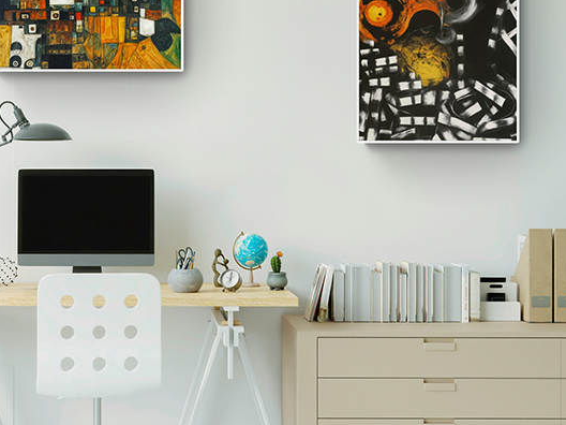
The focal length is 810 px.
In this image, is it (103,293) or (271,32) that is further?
(271,32)

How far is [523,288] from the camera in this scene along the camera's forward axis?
10.8ft

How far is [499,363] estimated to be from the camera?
3.06 meters

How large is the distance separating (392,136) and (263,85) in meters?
0.55

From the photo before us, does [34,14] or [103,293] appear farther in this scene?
[34,14]

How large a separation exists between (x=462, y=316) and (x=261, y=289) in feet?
2.44

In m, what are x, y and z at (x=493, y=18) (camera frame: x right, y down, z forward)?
(0.81, -0.77, 3.44)

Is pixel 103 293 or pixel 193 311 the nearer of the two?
pixel 103 293

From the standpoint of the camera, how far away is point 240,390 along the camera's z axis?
3.37 metres

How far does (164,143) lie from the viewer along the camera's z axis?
3.29m

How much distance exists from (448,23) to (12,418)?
237cm

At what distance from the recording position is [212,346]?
3.02 metres

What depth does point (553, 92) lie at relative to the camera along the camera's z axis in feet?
11.8

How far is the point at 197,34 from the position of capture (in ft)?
10.8

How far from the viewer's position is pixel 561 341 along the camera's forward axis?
310 centimetres

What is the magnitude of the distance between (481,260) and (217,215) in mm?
1093

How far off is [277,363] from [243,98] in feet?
3.58

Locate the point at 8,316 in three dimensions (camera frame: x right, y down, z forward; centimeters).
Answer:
(-112, 43, 320)

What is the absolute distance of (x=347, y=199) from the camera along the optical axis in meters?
3.44

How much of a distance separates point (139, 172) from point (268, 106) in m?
0.61

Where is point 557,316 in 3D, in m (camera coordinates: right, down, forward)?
(0.97, 0.38, 3.24)
